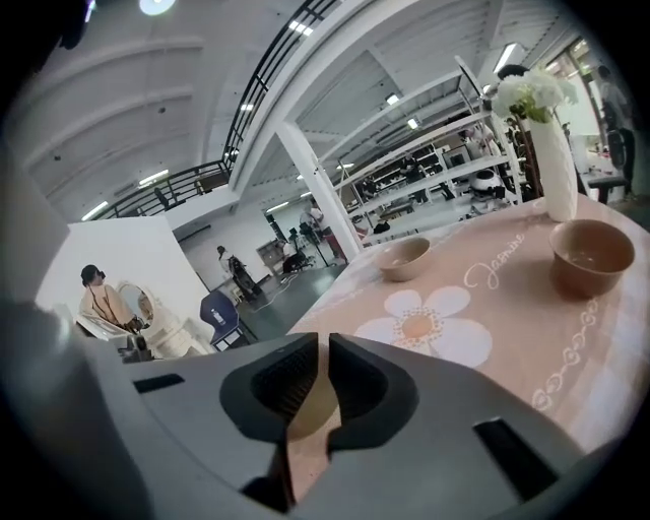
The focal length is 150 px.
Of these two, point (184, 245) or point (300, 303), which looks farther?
point (184, 245)

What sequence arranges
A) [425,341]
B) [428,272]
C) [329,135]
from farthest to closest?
[329,135]
[428,272]
[425,341]

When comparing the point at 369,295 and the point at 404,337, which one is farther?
the point at 369,295

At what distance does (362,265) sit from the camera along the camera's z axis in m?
0.445

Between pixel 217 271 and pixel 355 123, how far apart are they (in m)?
5.328

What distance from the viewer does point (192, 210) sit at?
283.2cm

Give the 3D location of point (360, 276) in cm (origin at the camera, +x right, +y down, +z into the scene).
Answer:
(9.5, 4.8, 38.9)

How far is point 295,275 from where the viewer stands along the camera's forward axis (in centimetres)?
375.0

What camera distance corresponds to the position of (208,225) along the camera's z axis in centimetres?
377.4

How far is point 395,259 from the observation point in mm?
323

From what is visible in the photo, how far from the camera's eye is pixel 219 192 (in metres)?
3.245

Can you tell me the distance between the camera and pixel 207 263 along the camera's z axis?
3726 mm

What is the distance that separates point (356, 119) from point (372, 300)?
4127 millimetres

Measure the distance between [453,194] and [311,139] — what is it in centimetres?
276.3

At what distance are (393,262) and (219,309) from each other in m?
1.997

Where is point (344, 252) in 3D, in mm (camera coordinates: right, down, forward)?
(323, -88, 2285)

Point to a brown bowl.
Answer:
(591, 255)

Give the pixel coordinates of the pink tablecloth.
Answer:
(528, 336)

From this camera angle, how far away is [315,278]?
292.8 centimetres
